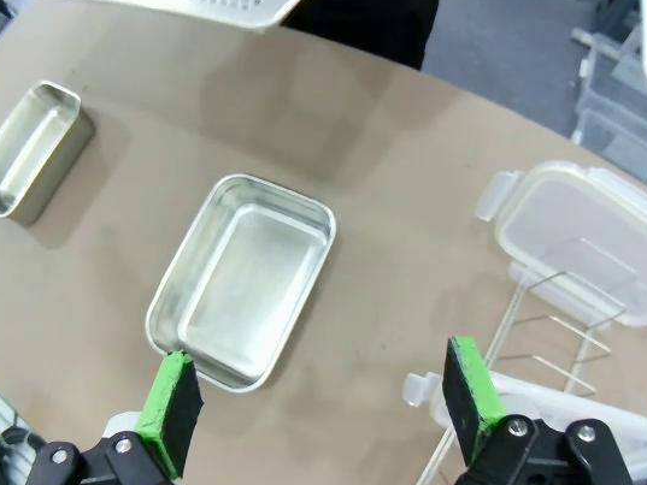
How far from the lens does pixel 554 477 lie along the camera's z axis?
0.081 m

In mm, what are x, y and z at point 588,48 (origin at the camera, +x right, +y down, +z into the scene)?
(1128, -830, 1501)

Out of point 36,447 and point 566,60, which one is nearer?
point 36,447

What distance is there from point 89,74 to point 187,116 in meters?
0.209

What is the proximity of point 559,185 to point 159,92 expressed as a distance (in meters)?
0.476

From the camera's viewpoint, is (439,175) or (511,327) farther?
(439,175)

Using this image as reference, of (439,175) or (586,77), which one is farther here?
(586,77)

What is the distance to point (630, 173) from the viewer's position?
1.305 m

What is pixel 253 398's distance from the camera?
397 millimetres

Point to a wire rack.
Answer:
(553, 306)

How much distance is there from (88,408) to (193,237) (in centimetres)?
22.5

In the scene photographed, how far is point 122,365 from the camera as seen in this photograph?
41.9 centimetres

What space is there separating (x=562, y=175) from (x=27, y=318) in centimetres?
57.5

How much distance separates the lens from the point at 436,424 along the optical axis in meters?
0.374

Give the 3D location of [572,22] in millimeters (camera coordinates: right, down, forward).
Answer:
(1105, -980, 1550)

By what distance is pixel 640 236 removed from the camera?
0.268 meters

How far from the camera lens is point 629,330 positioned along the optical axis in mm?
376

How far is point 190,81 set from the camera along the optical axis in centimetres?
52.3

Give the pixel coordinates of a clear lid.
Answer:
[604, 244]
